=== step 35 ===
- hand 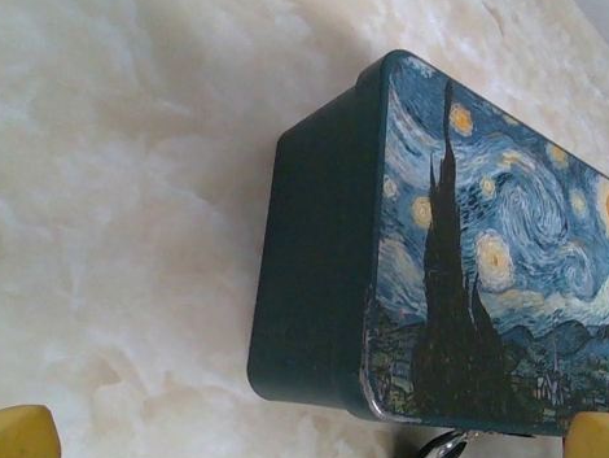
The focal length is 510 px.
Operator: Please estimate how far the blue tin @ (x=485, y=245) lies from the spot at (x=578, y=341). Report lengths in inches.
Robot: 2.7 inches
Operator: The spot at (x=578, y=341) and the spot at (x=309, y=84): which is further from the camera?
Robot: the spot at (x=309, y=84)
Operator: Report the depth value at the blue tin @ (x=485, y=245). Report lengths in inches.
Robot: 7.5 inches
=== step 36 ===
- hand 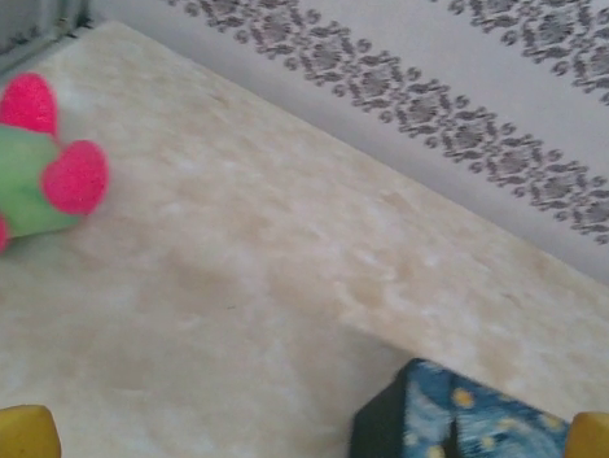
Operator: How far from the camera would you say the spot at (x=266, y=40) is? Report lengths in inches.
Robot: 21.9 inches
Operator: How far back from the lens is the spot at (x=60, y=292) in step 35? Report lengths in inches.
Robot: 6.8 inches
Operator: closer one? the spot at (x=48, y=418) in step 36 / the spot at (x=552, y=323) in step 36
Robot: the spot at (x=48, y=418) in step 36
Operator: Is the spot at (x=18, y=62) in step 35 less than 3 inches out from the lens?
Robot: no
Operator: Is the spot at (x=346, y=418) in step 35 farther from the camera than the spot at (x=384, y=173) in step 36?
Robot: no
